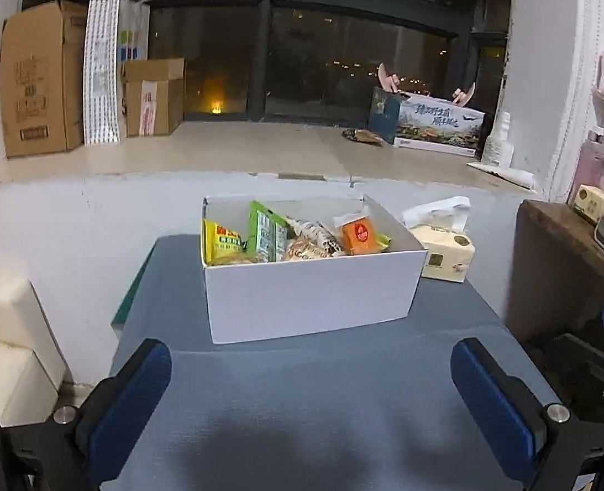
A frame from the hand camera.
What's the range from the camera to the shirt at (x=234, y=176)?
not in frame
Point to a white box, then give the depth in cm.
(x=315, y=296), 41.4 centimeters
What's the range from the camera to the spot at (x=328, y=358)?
41.5 centimeters
